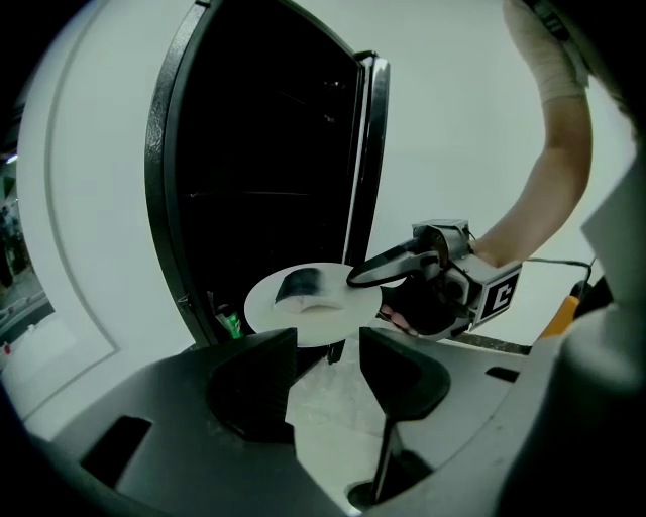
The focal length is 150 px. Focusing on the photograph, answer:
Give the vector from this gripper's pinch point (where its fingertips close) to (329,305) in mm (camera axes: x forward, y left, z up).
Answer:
(33, 5, 7)

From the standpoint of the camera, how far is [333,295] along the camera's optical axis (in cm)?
15.4

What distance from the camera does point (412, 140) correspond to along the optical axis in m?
0.49

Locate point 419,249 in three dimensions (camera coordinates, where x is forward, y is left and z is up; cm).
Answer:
(16.4, -10.9, 0.8)

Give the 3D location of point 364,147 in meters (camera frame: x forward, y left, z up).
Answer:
(0.295, -0.086, 0.245)

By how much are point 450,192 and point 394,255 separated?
1.986ft

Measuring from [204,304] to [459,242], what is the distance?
32.6cm

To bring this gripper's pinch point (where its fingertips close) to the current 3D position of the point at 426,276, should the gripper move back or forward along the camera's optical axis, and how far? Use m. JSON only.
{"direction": "forward", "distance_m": 0.052}

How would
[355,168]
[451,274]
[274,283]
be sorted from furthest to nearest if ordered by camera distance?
[355,168]
[274,283]
[451,274]

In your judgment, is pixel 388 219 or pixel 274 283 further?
pixel 388 219

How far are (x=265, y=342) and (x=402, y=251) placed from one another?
0.16m

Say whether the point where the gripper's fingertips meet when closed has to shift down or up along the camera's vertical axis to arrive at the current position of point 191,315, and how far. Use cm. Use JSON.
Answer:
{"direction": "down", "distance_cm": 2.5}

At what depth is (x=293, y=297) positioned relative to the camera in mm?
142

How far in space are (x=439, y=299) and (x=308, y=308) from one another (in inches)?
5.84

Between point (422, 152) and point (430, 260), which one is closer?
point (430, 260)

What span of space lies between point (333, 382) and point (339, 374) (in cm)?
4.6

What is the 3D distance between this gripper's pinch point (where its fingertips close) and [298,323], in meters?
0.04

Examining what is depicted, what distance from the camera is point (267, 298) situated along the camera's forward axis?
159 millimetres

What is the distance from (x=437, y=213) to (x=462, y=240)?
0.55 meters

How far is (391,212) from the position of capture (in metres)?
0.63

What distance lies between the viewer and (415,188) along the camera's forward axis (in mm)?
555

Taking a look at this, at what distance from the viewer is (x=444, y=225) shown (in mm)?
152

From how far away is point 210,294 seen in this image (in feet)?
0.82

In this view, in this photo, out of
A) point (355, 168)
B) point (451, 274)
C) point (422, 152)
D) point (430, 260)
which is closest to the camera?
point (451, 274)

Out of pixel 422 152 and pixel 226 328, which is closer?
pixel 226 328

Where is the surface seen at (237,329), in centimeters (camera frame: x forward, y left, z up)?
(35.6, 23.9, -19.6)

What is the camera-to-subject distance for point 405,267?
155 millimetres
